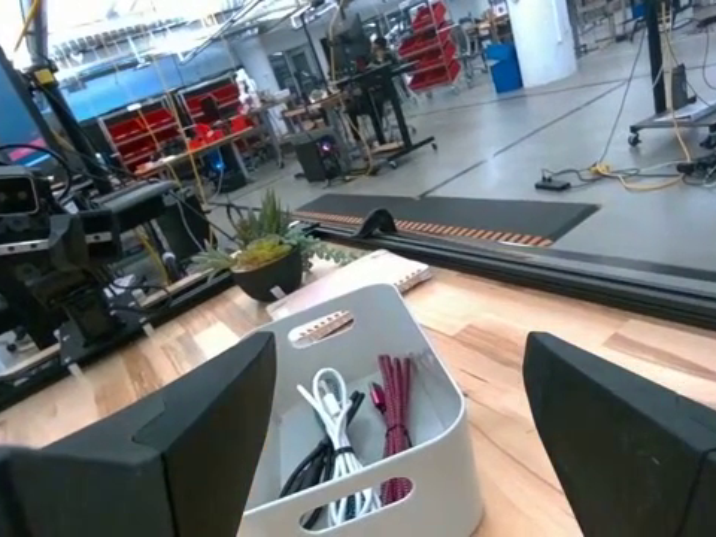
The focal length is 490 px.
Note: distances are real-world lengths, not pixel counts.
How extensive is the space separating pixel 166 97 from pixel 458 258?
4.813m

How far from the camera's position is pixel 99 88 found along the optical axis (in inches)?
177.39

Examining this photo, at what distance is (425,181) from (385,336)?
380.5cm

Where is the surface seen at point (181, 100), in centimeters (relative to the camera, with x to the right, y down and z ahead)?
(-174.9, -166.1, 475.9)

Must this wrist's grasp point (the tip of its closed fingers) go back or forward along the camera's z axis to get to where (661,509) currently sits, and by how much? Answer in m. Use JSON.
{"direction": "back", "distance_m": 0.045}

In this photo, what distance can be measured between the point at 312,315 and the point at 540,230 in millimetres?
2426

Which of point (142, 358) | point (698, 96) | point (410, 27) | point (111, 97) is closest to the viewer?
point (142, 358)

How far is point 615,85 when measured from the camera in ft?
15.099

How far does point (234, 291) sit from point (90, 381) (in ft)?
0.758

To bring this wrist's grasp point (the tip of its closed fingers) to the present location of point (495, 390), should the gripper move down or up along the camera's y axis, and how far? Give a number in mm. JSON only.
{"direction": "down", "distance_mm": 73}

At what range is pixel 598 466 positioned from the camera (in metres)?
0.078

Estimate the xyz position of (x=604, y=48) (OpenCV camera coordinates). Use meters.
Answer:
(3.023, -2.694, 5.874)

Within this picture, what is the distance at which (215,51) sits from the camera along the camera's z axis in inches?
190.08

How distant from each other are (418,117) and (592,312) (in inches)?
236.36

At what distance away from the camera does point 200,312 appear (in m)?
0.722

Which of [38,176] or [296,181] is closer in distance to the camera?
[38,176]

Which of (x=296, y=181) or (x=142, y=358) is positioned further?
(x=296, y=181)

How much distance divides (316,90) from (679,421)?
5.268 metres

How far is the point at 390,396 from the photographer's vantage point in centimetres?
36.4

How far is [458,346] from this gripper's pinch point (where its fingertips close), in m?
0.334

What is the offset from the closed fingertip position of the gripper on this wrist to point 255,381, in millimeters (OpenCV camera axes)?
(-29, 2, -20)

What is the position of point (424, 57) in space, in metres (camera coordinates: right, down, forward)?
(0.716, -2.274, 5.195)

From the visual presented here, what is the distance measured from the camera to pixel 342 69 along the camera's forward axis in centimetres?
468.0

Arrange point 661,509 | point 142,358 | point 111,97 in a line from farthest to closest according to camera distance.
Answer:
1. point 111,97
2. point 142,358
3. point 661,509

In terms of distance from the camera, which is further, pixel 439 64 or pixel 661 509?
pixel 439 64

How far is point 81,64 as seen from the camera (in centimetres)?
437.6

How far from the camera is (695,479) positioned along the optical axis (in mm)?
59
